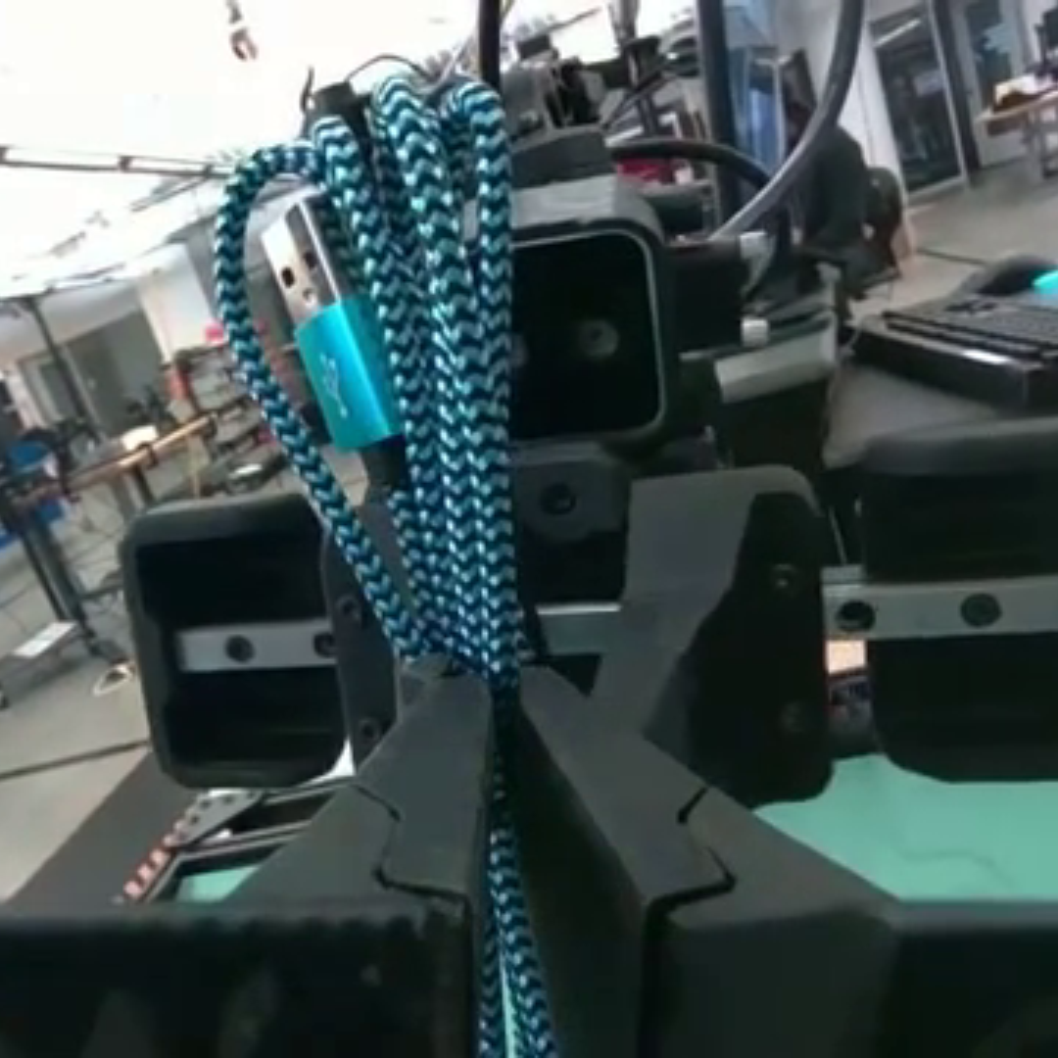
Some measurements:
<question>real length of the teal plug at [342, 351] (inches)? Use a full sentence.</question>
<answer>The longest visible dimension of the teal plug at [342, 351] is 1.1 inches.</answer>
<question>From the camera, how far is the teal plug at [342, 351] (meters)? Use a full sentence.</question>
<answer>Relative to the camera, the teal plug at [342, 351] sits at a depth of 0.105 meters.</answer>
